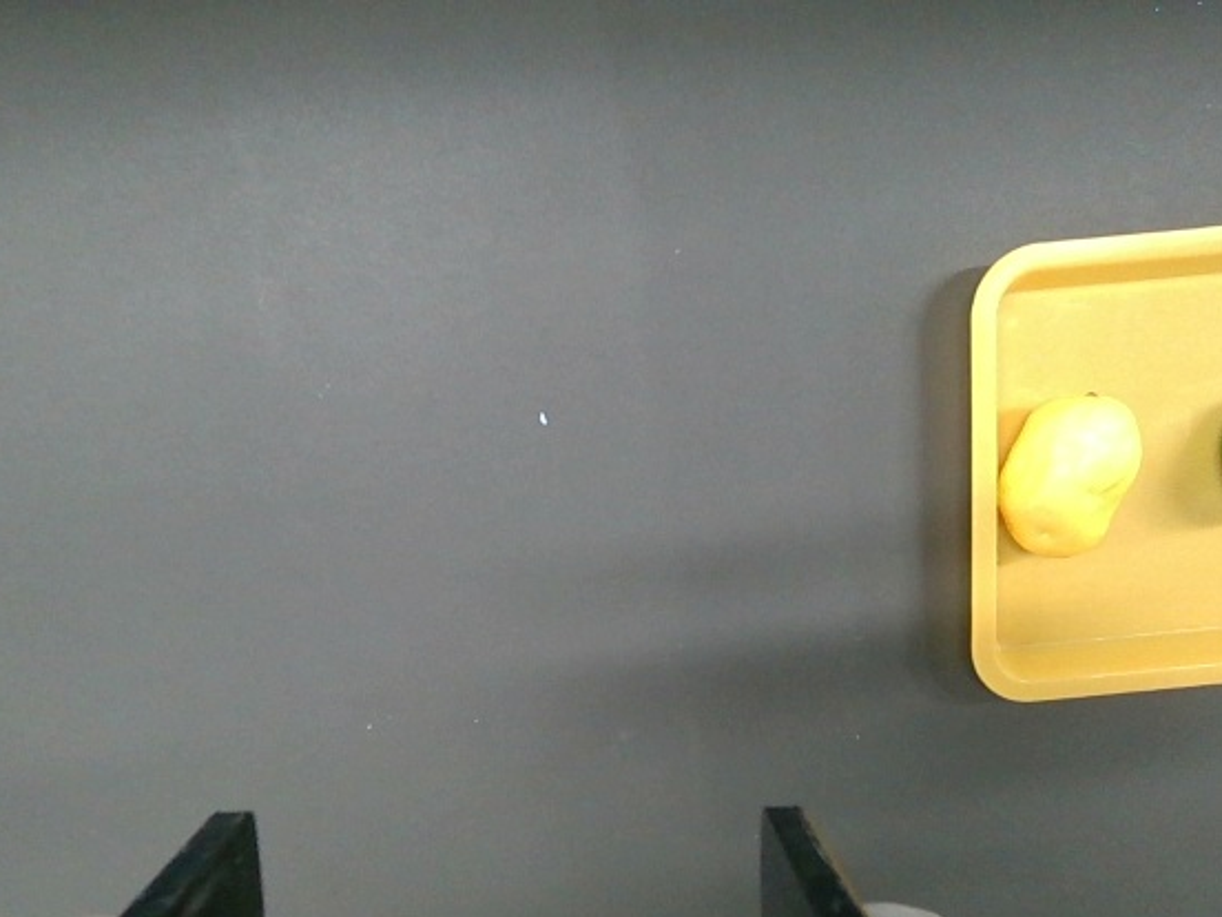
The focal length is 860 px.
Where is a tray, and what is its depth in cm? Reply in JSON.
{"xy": [1152, 320], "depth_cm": 48.7}
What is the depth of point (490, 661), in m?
0.523
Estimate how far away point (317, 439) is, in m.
0.496
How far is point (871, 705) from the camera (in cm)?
53.2
